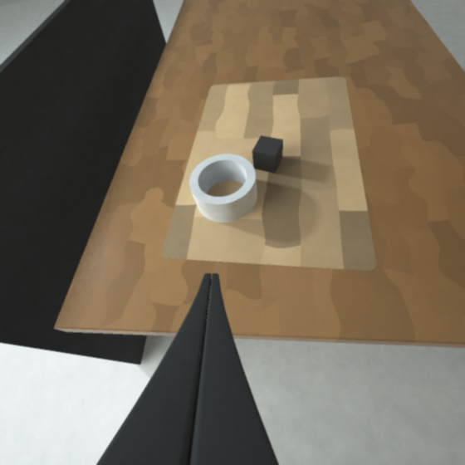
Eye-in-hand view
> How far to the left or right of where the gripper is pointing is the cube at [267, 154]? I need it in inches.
2.9 inches right to line up with the cube at [267, 154].
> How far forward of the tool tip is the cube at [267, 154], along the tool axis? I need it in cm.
Close to 29.4 centimeters.
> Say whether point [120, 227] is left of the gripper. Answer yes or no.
Yes.
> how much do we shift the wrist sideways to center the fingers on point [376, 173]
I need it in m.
My estimate is 0.250 meters right.
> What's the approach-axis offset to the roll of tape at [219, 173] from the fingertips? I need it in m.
Something like 0.301 meters.
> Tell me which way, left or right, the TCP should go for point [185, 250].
From what I can see, left.
